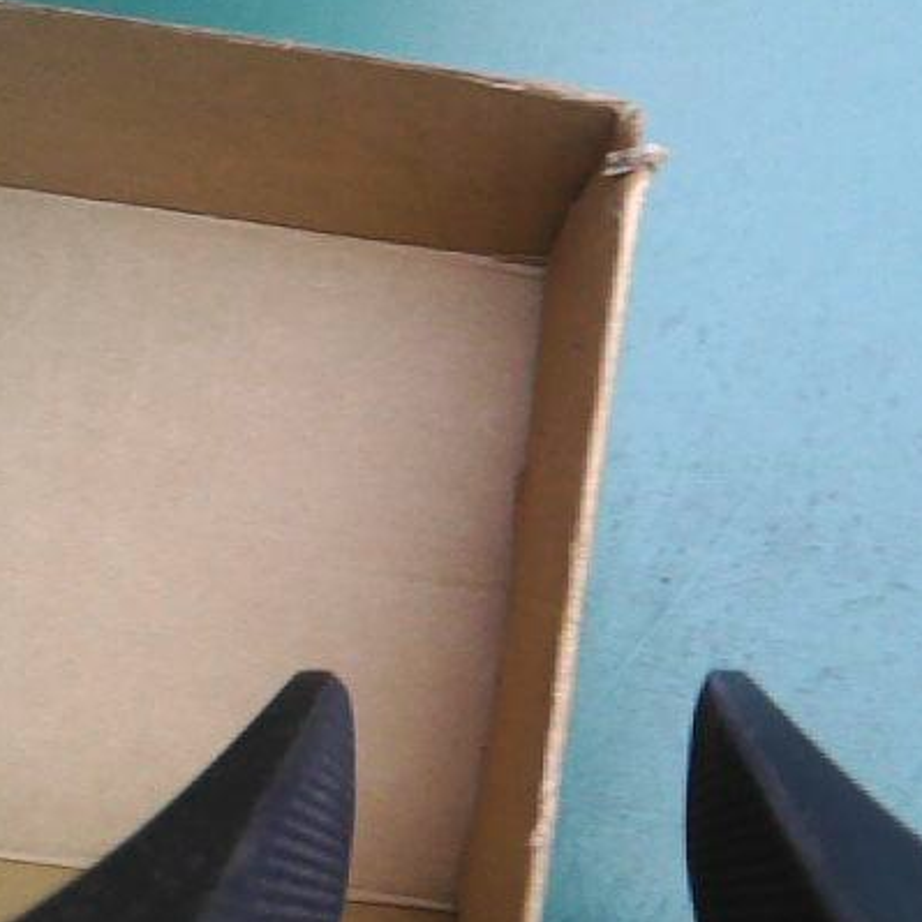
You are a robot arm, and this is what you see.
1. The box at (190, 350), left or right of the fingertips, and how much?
I'd say 3.3 inches to the left.
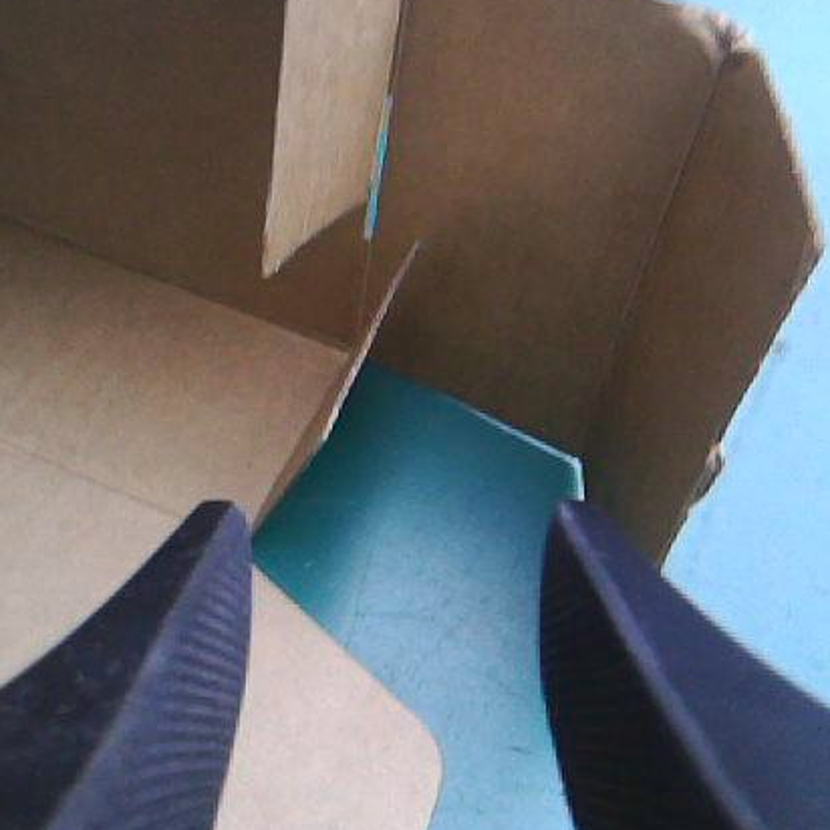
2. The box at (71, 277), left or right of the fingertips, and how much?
I'd say 5.5 inches to the left.
